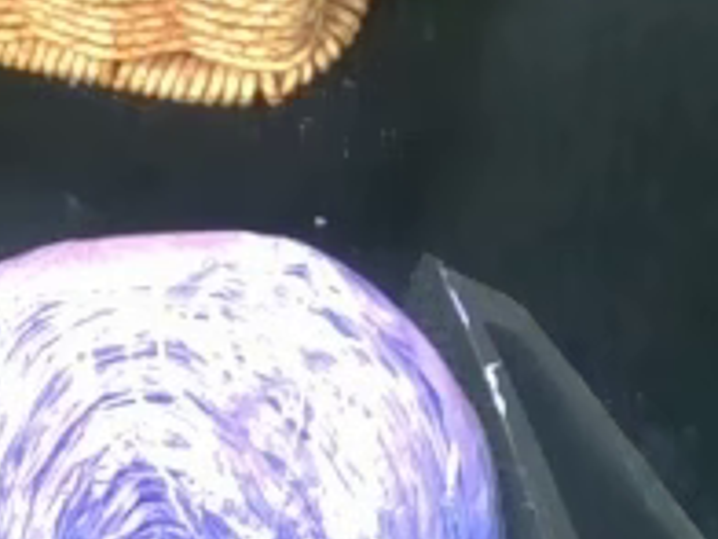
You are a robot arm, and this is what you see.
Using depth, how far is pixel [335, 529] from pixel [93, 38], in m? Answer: about 0.144 m
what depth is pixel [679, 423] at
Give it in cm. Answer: about 22.7 cm
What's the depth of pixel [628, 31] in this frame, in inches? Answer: about 9.4 in
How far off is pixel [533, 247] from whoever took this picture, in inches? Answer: about 9.1 in
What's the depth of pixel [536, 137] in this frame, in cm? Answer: about 23.5 cm
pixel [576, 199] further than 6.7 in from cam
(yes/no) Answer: yes
